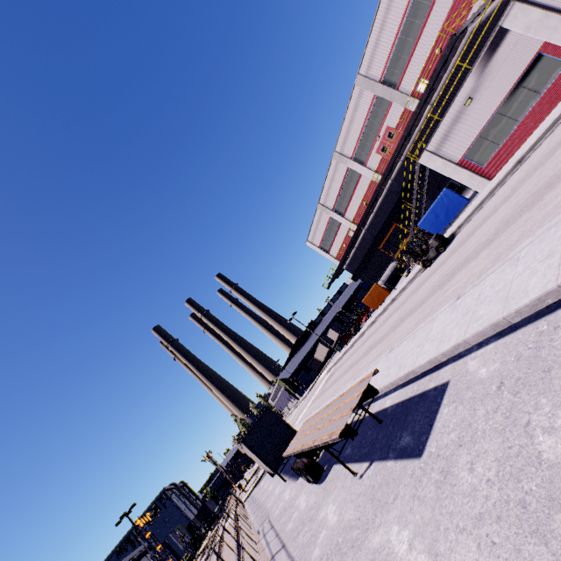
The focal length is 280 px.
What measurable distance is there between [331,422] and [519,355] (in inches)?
207

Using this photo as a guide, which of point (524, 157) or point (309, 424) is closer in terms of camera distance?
point (309, 424)

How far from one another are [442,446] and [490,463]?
5.00 feet

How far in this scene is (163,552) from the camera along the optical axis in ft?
106

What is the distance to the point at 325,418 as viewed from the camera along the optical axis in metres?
10.1

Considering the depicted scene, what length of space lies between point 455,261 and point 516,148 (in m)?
9.77

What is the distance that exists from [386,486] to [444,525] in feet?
8.69

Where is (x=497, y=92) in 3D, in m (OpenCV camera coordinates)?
(12.82, -11.11, 16.58)

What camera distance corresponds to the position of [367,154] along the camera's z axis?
32.0m

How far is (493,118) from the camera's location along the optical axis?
1752 cm

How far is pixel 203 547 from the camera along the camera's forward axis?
4538 centimetres

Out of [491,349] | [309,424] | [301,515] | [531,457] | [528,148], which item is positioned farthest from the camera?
[528,148]

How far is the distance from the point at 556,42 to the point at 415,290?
1456cm

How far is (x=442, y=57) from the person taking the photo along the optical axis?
20.6 meters

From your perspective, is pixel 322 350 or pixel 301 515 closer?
pixel 301 515

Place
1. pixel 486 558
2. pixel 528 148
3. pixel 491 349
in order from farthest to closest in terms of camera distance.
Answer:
pixel 528 148 → pixel 491 349 → pixel 486 558

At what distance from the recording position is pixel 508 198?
510 inches

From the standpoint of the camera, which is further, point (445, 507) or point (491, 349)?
point (491, 349)

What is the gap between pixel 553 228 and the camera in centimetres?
642

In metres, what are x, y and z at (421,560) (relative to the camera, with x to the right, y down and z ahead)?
(2.18, 4.33, 4.34)

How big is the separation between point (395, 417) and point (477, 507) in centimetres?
514

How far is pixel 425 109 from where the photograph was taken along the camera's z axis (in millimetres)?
25688

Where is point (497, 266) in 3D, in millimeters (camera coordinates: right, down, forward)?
(6175, -412, 7984)
